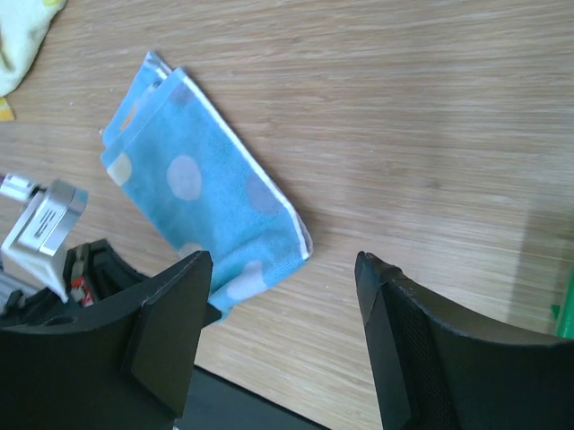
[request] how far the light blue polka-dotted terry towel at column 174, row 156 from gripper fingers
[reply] around 9.3 inches
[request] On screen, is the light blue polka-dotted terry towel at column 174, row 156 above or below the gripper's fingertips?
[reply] above
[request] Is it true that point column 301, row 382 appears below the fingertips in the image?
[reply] yes
